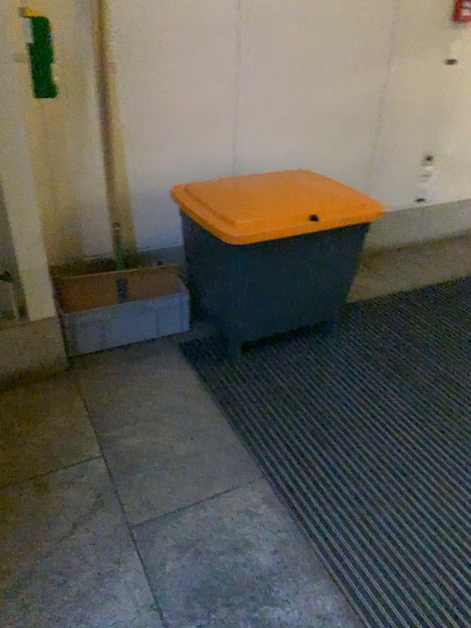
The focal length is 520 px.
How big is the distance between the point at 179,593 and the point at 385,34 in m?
2.73

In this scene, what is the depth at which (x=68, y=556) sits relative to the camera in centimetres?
154

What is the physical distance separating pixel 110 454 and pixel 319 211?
4.14ft

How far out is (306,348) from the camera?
2527 millimetres

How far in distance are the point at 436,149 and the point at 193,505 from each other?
263cm

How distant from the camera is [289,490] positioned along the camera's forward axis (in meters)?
1.79

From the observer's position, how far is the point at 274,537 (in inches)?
64.1

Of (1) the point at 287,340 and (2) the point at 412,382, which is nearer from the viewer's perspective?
(2) the point at 412,382

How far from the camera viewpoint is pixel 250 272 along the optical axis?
2.13 m

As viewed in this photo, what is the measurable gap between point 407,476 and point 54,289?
1570 mm

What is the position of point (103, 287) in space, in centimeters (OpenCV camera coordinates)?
(-61, -9, 242)

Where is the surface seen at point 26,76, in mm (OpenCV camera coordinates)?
(-838, -933, 2102)

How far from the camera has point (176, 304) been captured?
8.28 feet

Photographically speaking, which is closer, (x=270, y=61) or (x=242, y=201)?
(x=242, y=201)

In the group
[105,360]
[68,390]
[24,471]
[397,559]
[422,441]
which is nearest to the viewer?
[397,559]

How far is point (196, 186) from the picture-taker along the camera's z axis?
244cm

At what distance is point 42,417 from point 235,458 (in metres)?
0.79

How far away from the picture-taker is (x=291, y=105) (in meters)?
2.69

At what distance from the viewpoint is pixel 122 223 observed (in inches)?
95.3

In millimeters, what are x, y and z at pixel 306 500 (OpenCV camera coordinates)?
(243, 651, 1753)

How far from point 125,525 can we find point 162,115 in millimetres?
1763

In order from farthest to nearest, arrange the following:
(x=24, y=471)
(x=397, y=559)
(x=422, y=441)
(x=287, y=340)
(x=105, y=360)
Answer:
(x=287, y=340), (x=105, y=360), (x=422, y=441), (x=24, y=471), (x=397, y=559)
